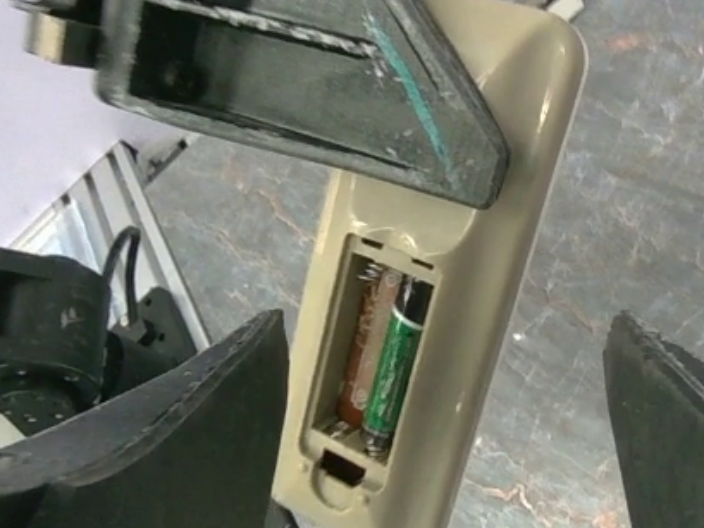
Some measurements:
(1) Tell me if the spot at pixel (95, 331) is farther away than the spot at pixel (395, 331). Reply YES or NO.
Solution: YES
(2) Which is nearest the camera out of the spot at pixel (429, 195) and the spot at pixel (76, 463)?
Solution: the spot at pixel (76, 463)
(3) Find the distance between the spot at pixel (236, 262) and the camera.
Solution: approx. 21.9in
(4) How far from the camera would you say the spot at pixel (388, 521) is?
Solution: approx. 6.7in
